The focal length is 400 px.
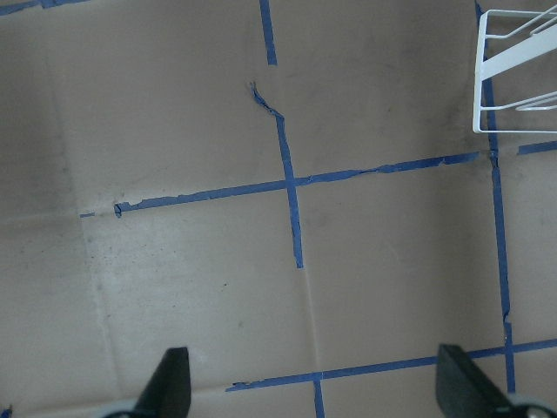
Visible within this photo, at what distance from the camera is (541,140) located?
464 millimetres

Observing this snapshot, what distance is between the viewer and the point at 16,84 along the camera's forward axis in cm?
45.5

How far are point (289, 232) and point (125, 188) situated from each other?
0.648ft

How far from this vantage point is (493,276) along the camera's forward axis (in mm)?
482

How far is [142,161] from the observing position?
0.465m

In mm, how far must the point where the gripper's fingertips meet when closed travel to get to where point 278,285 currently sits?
325

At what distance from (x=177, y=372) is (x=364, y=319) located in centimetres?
39.0

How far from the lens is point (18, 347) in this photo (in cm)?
48.9

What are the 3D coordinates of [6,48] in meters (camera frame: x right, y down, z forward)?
(-0.314, -0.179, 0.451)

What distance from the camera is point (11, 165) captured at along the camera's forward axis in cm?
46.5

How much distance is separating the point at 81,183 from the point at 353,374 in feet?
1.306

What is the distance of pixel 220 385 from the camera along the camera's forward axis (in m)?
0.495

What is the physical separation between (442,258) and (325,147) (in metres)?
0.192

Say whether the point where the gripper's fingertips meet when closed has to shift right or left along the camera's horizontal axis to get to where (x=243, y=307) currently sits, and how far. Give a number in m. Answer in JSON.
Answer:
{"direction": "left", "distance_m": 0.059}

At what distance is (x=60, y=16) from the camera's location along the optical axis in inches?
17.63

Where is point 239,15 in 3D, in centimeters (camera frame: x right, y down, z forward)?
(-4.9, -21.3, 44.9)

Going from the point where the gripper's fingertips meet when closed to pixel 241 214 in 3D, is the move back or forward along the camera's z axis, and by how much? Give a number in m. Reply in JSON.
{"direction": "forward", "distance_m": 0.313}

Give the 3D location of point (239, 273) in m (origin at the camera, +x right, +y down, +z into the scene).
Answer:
(-0.052, 0.081, 0.480)

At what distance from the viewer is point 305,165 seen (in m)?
0.467

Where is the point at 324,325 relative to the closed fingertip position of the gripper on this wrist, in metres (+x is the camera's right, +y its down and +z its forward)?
(0.038, 0.084, 0.328)

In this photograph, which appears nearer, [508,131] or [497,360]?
[508,131]

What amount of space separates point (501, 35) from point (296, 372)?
460 millimetres

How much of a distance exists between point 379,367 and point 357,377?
31mm
